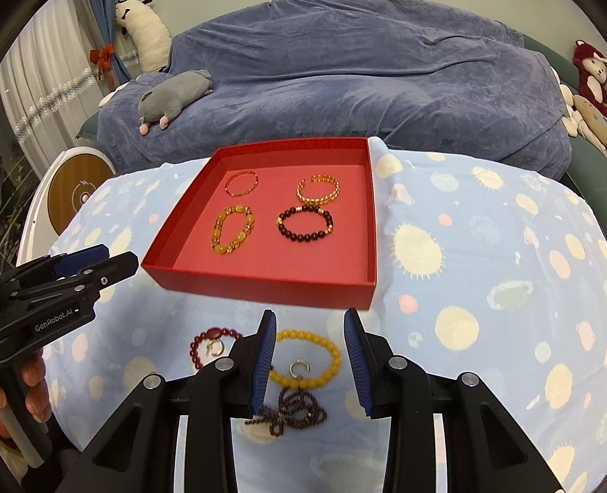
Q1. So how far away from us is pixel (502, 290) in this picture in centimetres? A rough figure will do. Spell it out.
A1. Twenty centimetres

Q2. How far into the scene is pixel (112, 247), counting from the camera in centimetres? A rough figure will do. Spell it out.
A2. Thirty-four centimetres

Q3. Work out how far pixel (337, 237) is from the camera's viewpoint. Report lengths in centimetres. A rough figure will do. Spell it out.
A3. Twenty-eight centimetres

